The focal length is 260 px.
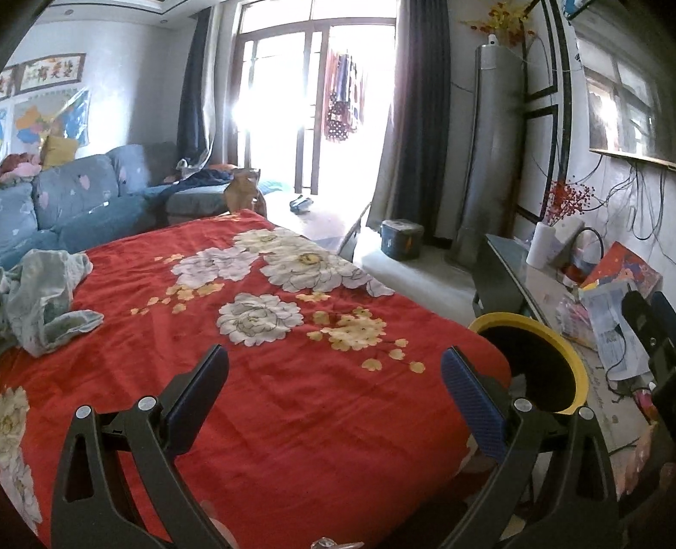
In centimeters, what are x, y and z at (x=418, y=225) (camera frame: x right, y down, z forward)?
(61.7, -37.2, 191.9)

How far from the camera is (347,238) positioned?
1090 millimetres

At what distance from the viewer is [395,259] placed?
193.7 centimetres

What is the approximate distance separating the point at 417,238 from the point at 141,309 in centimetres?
184.7

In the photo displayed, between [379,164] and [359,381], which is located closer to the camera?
[359,381]

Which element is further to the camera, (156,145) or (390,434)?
(156,145)

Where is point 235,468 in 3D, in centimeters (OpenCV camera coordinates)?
(-7.6, 14.4, 14.5)

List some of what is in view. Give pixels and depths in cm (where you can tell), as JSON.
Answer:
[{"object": "red blanket", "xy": [260, 380], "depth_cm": 23.2}, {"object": "crumpled grey-green cloth", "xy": [46, 294]}]

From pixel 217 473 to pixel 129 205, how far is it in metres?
2.224

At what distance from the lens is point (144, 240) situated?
0.529 m

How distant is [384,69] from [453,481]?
3055mm

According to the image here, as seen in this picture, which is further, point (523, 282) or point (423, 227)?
point (423, 227)

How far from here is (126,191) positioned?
1.895 metres

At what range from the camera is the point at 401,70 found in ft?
5.098

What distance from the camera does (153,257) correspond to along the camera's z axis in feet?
1.464

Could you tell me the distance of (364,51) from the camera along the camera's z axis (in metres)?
2.072

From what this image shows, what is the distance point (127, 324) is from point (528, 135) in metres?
2.270

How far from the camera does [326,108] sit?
248.4 cm
